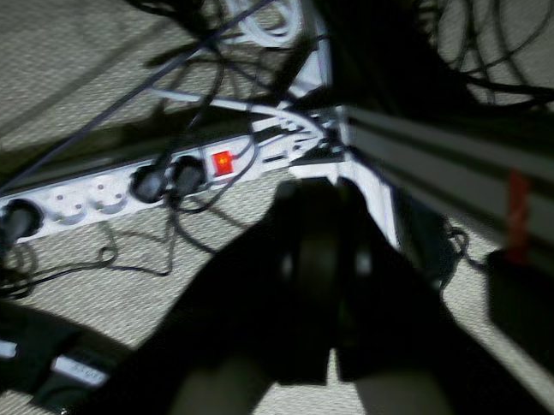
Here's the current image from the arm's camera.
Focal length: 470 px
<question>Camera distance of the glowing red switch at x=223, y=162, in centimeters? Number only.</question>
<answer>51.0</answer>
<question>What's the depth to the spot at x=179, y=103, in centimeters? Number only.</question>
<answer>51.9</answer>
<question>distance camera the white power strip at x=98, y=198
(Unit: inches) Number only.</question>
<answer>20.4</answer>
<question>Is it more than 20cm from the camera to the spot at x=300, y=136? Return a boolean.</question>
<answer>true</answer>
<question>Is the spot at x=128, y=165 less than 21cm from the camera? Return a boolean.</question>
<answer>false</answer>
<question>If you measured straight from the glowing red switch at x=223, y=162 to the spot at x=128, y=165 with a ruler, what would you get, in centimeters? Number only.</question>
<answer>10.1</answer>
